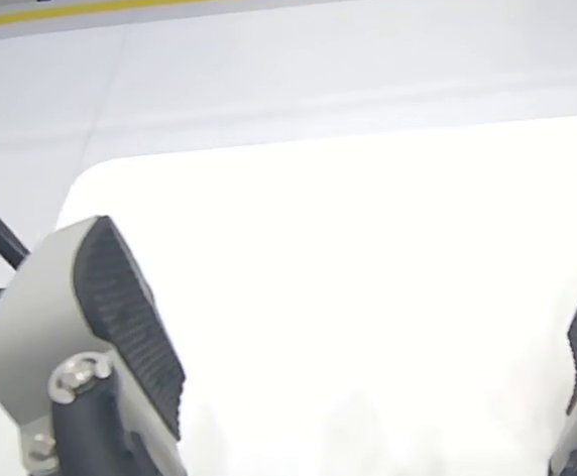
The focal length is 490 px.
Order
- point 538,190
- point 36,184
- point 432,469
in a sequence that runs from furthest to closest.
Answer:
point 36,184
point 538,190
point 432,469

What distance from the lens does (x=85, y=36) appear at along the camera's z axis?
1.908m

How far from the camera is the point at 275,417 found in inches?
10.12

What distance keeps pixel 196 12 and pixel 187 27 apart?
0.126 metres

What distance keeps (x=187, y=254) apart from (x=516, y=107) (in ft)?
4.243

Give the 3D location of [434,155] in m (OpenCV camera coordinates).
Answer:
(0.111, -0.063, 0.358)

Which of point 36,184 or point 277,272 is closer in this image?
point 277,272

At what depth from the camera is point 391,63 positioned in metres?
1.549

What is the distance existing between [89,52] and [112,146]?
23.60 inches

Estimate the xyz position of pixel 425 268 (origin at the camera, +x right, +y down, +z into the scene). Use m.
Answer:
(0.087, 0.020, 0.299)

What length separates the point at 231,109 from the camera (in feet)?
4.882

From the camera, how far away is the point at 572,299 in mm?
269

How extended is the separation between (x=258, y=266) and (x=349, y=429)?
11.9 cm

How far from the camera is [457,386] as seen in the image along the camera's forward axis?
25.0 cm

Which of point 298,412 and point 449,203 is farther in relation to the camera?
point 449,203

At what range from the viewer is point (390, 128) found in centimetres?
133.1

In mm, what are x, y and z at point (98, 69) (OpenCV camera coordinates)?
(-652, -582, 1733)

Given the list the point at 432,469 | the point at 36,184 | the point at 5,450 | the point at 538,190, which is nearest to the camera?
the point at 432,469

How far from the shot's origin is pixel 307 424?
25.2cm

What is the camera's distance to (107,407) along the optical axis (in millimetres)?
82

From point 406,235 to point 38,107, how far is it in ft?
5.333

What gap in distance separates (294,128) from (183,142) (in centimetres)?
31.5

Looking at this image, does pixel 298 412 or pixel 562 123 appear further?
pixel 562 123
